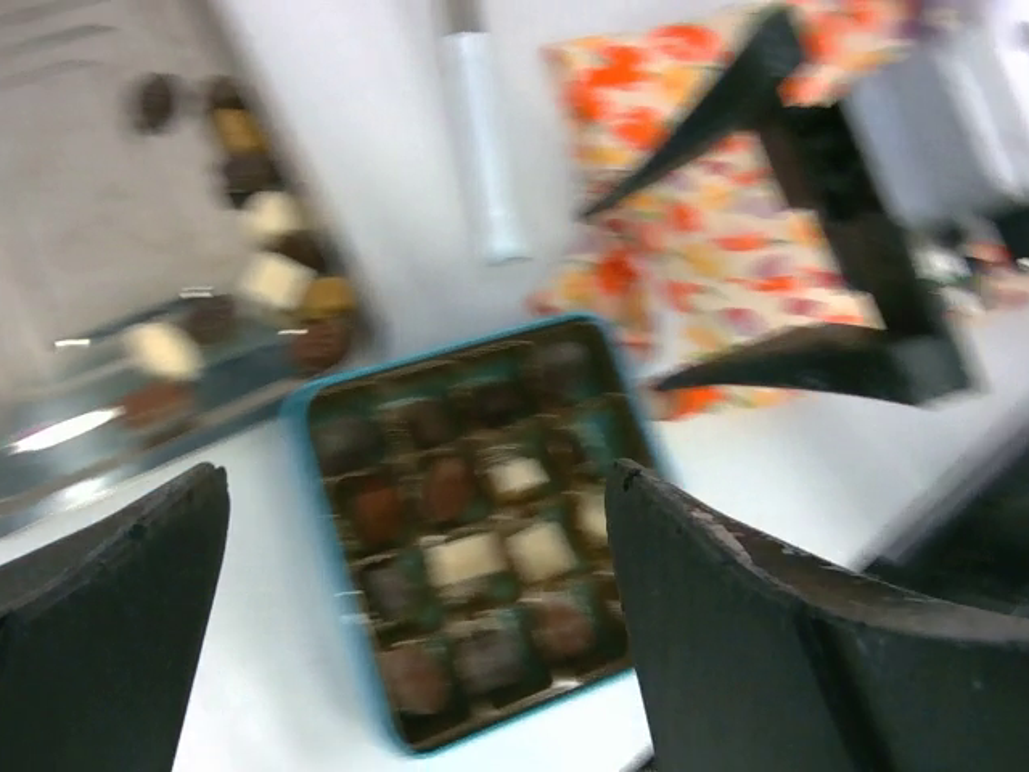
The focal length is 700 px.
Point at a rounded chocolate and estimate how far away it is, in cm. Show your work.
Position in the image: (410, 668)
Endpoints: (387, 690), (445, 671)
Apparent span = sqrt((445 - 387)^2 + (690 - 671)^2) = 61 px
Real span: about 3.0 cm
Depth = focal length * real span / apparent span = 700 * 3.0 / 61 = 34.4 cm
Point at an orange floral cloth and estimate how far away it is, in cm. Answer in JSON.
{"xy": [713, 253], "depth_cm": 45.4}
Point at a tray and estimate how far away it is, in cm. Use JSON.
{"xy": [94, 261], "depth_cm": 40.1}
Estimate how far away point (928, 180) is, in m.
0.190
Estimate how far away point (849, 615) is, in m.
0.070
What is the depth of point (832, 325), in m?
0.260
